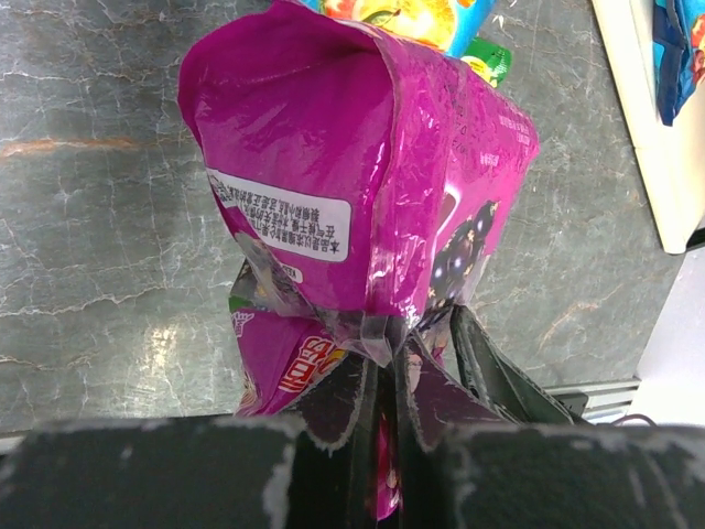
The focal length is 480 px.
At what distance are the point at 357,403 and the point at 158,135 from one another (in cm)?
22.2

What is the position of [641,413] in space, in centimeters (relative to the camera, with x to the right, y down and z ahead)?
(51.3, 26.5, 79.8)

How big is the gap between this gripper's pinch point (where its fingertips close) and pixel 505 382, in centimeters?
6.5

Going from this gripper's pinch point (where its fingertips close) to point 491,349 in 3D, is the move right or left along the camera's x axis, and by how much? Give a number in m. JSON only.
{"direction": "right", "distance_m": 0.044}

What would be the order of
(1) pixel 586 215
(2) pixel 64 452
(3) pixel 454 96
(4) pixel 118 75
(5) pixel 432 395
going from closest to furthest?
1. (2) pixel 64 452
2. (5) pixel 432 395
3. (3) pixel 454 96
4. (4) pixel 118 75
5. (1) pixel 586 215

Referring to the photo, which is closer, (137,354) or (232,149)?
(232,149)

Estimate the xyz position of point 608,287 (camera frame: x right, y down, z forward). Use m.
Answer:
(0.340, 0.030, 0.604)

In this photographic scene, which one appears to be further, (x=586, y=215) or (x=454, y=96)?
(x=586, y=215)

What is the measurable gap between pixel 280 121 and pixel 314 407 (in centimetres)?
6.7

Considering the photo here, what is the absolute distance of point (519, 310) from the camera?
503 mm

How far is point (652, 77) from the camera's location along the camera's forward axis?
0.45 m

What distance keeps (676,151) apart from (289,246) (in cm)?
58.4

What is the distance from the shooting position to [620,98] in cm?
46.6

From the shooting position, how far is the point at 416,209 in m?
0.11

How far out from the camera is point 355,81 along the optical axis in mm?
106

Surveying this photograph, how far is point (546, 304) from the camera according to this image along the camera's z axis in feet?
1.74

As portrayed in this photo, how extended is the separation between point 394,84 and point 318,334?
0.07 metres

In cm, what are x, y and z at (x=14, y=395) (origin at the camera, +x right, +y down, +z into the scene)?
(-17.7, 6.9, 26.4)

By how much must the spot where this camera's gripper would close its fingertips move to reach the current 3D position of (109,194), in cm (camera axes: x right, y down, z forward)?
(-13.5, -5.5, 10.6)

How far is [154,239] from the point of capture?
27.5cm

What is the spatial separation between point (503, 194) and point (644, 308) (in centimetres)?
68.6

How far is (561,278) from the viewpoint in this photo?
529 mm

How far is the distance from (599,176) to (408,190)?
48.1cm

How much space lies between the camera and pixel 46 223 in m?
0.24

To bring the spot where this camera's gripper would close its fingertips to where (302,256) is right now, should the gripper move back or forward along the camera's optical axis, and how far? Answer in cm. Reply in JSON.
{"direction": "back", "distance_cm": 3.3}

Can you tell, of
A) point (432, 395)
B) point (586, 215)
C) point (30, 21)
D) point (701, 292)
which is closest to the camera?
point (432, 395)

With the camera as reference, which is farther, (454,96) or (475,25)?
(475,25)
